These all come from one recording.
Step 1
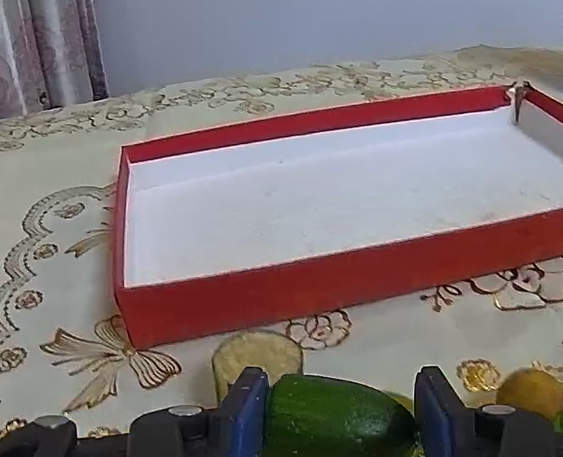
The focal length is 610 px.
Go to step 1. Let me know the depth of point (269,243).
Point (269,243) sits about 350 mm away.
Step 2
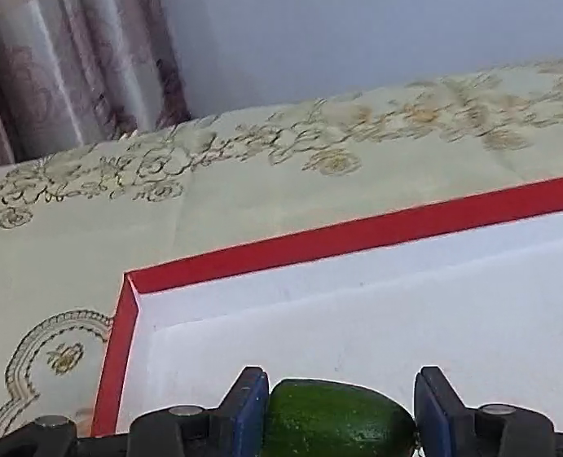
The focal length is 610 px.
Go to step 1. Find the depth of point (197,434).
Depth: 104 mm.
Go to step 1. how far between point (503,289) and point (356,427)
Straight line: 188 mm.
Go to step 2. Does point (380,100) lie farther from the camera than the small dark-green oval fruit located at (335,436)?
Yes.
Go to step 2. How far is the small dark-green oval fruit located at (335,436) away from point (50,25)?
Around 791 mm, point to point.
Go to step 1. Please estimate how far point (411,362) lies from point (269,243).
Close to 121 mm.
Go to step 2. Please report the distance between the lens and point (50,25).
About 771 mm from the camera.
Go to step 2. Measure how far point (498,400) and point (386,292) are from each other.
Around 82 mm.
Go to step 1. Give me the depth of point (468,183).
The depth is 394 mm.
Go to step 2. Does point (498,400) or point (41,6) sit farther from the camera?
Point (41,6), I'd say.
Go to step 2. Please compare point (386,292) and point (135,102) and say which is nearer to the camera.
The closer one is point (386,292).
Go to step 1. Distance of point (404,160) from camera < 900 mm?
Yes.
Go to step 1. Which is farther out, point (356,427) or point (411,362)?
Point (411,362).
